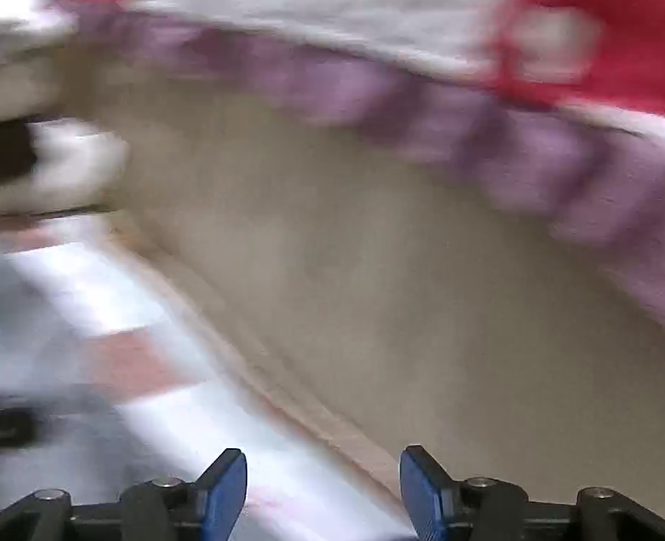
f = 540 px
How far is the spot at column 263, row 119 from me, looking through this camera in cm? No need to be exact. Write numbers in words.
thirty-four centimetres

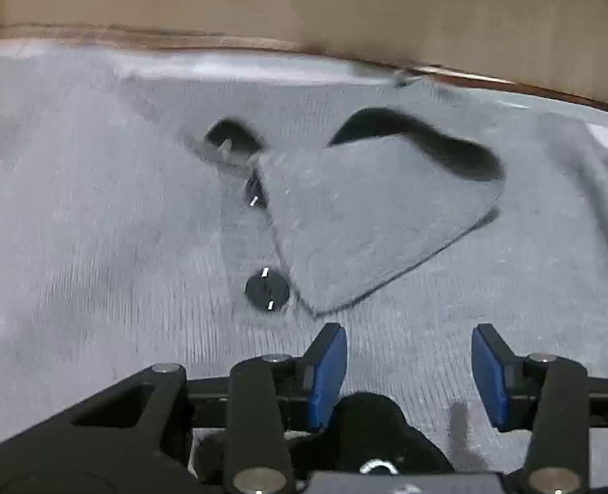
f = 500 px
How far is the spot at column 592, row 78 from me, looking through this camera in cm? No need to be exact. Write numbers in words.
forty-three centimetres

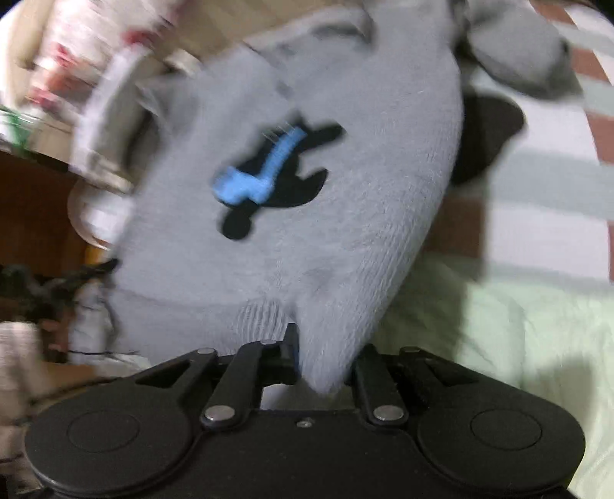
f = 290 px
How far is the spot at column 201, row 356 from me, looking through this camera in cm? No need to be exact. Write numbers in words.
eight centimetres

